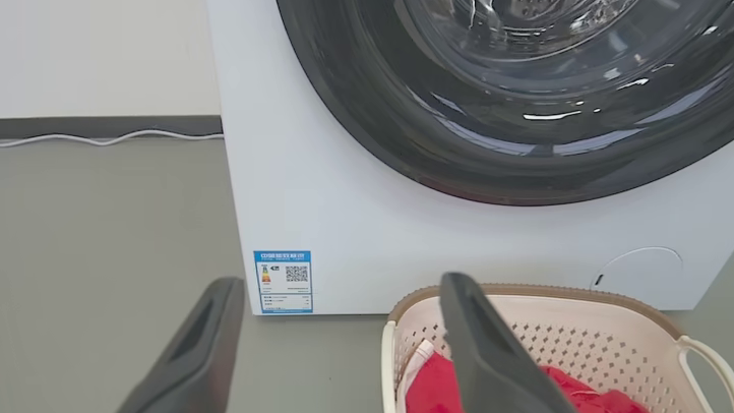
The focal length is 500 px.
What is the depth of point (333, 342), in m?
0.626
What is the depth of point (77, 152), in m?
0.986
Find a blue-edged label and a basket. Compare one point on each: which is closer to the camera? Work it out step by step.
Blue-edged label: pixel (285, 278), depth ~ 58.1 cm
Basket: pixel (592, 334), depth ~ 52.8 cm
Compare the depths: 52.8 < 58.1
Closer: basket
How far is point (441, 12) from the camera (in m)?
0.421
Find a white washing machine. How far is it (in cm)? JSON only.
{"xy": [538, 46], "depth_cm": 44.8}
